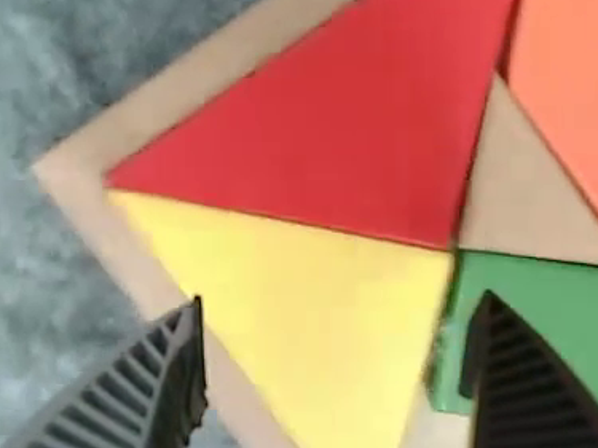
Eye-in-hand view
Please give distance of the orange parallelogram located at (594, 88) from the wooden tray located at (66, 171). I need it in centimeters. Leave out the unit.
=> 9.2
Please give distance of the yellow triangle located at (299, 321) from the red triangle located at (361, 121). I need it in centimeters. Leave out the unit.
=> 4.0
Please give distance of pixel (456, 64) from pixel (3, 246). I need it in centimeters. Leave out the unit.
=> 8.9
Please give distance of pixel (276, 343) from pixel (177, 129). I need it in centimeters. Leave out the unit.
=> 4.6
Please give distance of pixel (356, 118) from pixel (536, 239). I need it in centimeters. Leave out the unit.
=> 4.0
